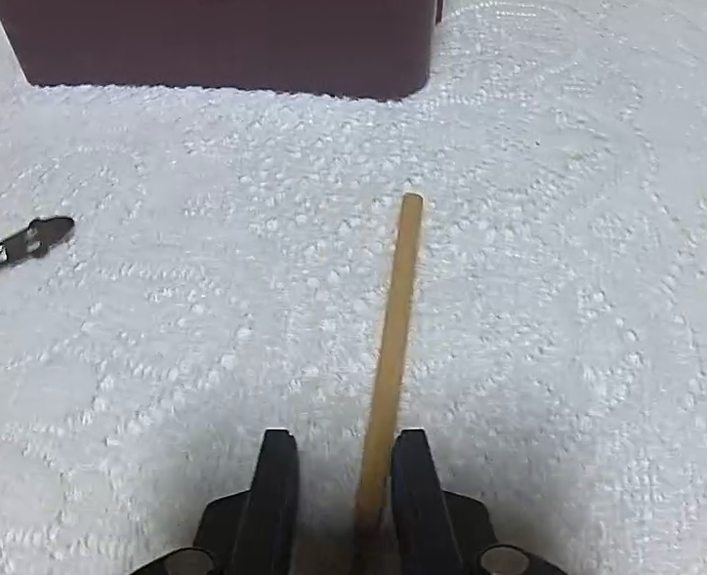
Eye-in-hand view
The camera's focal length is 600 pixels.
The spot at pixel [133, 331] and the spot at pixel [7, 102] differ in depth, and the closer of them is the spot at pixel [133, 331].
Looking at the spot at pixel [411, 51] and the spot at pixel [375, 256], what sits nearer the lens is the spot at pixel [375, 256].
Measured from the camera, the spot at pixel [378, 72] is 19.5 centimeters away.
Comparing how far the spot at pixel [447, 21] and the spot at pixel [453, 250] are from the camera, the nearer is the spot at pixel [453, 250].
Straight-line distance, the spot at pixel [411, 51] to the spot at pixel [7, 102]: 17.0 centimeters.
